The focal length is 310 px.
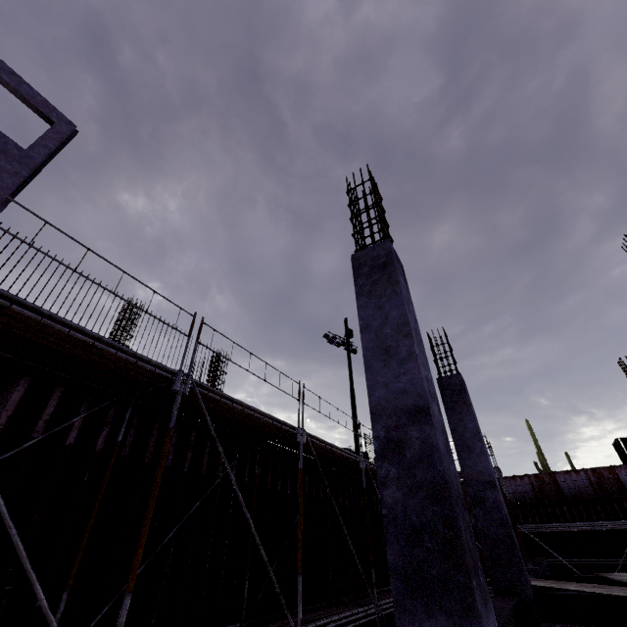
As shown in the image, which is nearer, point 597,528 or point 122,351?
point 122,351

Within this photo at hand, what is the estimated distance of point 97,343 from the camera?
4.70 meters

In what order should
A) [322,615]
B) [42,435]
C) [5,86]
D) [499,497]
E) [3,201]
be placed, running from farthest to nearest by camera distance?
[5,86] > [3,201] > [322,615] > [499,497] > [42,435]

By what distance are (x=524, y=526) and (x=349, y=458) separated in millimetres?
7175

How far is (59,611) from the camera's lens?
14.7ft

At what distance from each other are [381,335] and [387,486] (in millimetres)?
1557

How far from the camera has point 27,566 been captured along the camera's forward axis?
3.31 metres

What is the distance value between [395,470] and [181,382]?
431cm

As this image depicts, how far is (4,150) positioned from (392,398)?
14.9 metres

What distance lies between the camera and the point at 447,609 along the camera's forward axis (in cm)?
220

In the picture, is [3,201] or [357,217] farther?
[3,201]

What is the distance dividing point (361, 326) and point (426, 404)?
1.24 meters

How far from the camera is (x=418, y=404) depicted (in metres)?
3.04

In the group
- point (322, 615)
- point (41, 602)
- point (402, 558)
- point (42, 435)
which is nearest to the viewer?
point (402, 558)

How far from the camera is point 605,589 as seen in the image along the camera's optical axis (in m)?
5.49

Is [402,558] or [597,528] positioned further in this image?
[597,528]

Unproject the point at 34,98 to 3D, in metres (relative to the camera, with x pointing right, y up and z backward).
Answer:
(-10.77, 8.31, -12.11)

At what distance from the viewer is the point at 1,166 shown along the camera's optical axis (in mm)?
10352

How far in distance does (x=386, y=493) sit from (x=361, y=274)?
2656 millimetres

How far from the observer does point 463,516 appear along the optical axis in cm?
268

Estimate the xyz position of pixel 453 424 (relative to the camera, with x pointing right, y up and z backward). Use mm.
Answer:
(3270, -2605, -7344)

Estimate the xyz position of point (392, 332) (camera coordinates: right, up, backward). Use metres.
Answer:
(0.91, -0.22, -3.61)

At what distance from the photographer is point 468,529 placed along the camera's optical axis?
268cm
